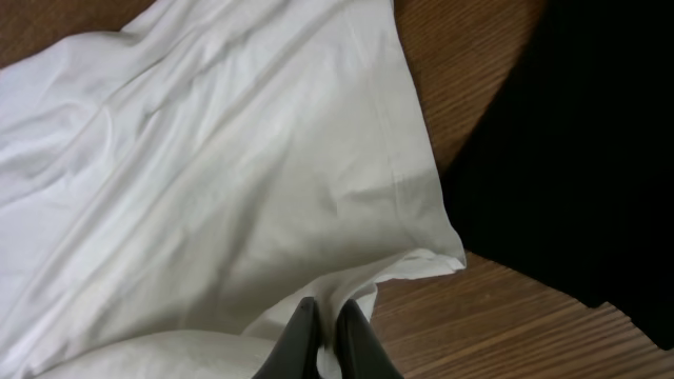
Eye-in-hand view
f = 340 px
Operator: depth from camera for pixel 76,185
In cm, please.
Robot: 25.1
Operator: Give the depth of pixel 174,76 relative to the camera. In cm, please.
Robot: 22.4
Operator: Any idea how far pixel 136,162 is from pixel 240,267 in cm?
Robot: 10.4
